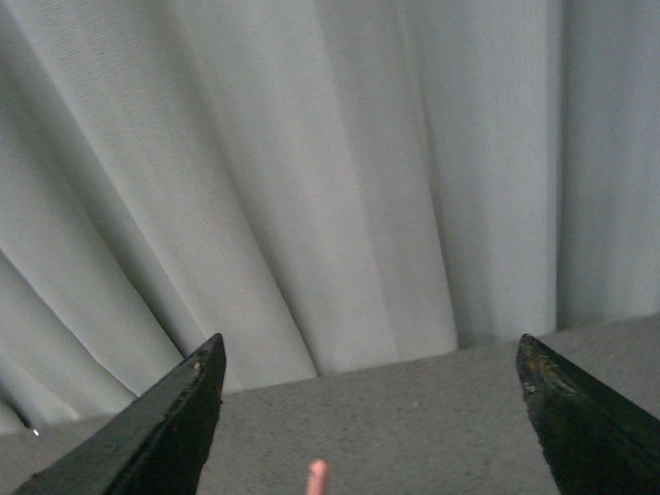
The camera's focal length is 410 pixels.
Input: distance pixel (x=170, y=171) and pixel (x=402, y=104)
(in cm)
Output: From pixel (x=170, y=171) to pixel (x=402, y=104) it is 19.4 centimeters.
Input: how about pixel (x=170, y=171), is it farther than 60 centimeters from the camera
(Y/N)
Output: N
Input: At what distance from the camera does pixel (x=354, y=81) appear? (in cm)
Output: Along the camera's viewing axis, pixel (x=354, y=81) is 29.8 centimeters out.
